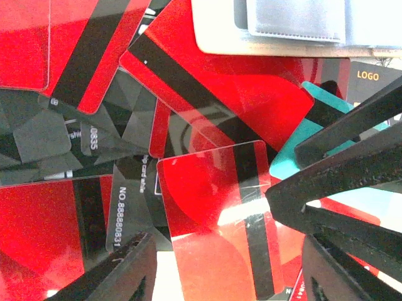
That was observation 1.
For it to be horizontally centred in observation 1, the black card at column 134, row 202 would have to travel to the right.
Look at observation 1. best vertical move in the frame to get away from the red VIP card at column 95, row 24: down
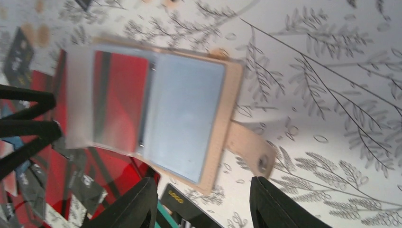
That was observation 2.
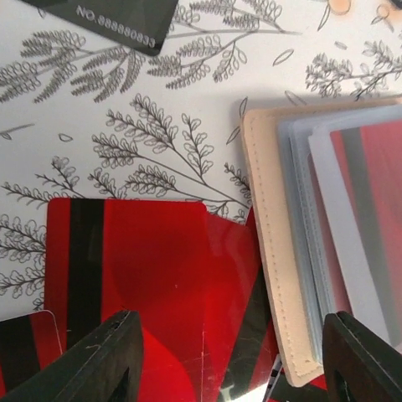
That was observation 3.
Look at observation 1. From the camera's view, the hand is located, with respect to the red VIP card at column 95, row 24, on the right.
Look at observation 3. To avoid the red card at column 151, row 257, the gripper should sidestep right.
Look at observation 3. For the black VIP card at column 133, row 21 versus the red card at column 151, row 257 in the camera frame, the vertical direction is up.
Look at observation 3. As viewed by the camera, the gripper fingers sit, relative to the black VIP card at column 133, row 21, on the right.
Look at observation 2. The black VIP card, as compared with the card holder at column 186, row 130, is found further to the left in the image.
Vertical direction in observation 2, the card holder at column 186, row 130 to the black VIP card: up.
